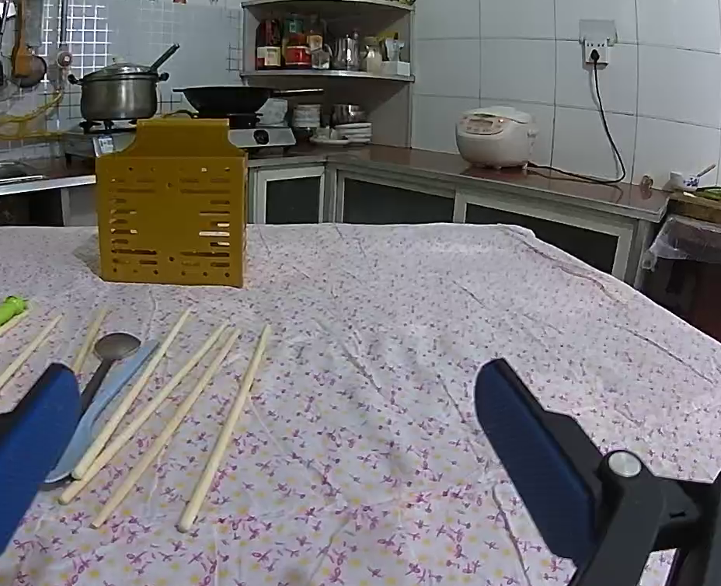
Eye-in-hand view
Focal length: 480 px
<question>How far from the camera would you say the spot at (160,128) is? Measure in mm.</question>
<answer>476 millimetres</answer>
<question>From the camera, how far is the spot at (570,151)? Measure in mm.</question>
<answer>1615 millimetres</answer>
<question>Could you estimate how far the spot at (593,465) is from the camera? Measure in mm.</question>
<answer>76 millimetres</answer>
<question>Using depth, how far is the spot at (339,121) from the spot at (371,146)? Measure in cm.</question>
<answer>18.6 centimetres</answer>
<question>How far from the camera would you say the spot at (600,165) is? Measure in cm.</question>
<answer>155.1 centimetres</answer>
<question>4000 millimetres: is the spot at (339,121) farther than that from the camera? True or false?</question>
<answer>false</answer>
